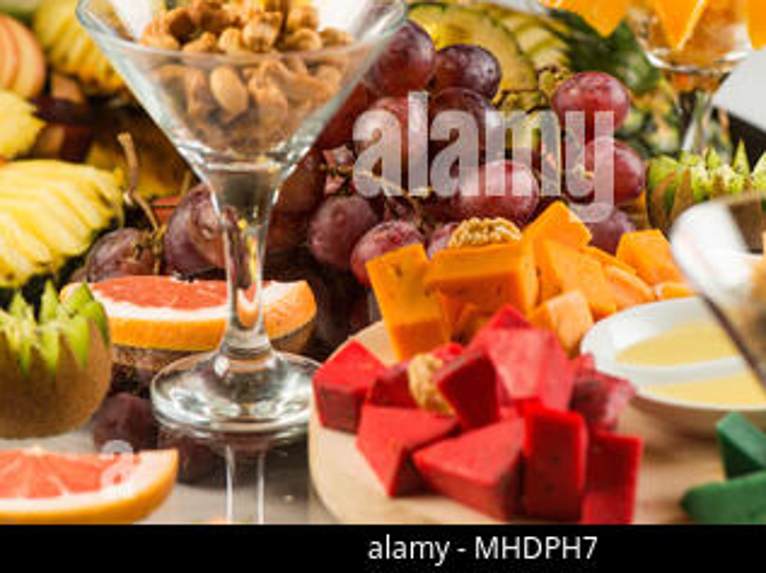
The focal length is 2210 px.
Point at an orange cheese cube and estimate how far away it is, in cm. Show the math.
Pixel: (407, 303)
Opposite edges: (392, 252), (424, 351)
Size in the image = sqrt((424 - 392)^2 + (351 - 252)^2) = 104 px
Actual size: about 3.6 cm
Depth = focal length * actual size / size in the image = 2210 * 3.6 / 104 = 76.5 cm
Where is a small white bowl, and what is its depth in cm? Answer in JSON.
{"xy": [648, 378], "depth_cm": 74.6}
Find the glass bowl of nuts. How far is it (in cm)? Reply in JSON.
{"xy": [242, 143], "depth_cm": 75.4}
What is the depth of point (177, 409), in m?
0.784
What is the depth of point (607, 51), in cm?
116.9
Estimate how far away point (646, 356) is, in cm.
76.8
